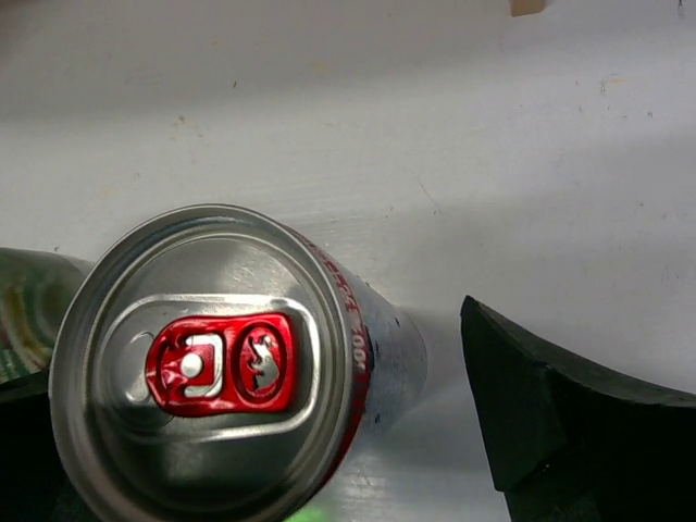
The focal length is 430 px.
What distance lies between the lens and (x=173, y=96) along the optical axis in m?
0.251

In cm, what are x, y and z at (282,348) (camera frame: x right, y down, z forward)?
(-1.3, 1.5, 7.2)

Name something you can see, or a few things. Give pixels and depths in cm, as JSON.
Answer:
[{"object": "slim silver can", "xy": [207, 359], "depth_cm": 7.4}]

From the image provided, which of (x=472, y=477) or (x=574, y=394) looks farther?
(x=472, y=477)

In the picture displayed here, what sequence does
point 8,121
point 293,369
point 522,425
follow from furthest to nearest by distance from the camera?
point 8,121 > point 522,425 > point 293,369

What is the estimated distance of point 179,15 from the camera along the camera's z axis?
10.41 inches

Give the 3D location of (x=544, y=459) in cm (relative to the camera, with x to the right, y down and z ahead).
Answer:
(3.7, 3.9, 8.3)

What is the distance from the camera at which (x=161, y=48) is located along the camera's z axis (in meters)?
0.262

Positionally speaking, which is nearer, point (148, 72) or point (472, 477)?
point (472, 477)

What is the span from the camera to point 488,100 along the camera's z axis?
205 millimetres

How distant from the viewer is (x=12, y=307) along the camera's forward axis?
0.306 feet

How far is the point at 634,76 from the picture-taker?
0.192m

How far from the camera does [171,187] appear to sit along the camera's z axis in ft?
0.777

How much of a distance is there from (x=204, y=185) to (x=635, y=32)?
0.738 ft

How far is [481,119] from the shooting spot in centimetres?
20.4

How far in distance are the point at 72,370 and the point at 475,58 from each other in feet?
0.697

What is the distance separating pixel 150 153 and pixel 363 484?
0.209 m

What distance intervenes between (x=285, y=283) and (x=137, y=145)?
22.1 cm
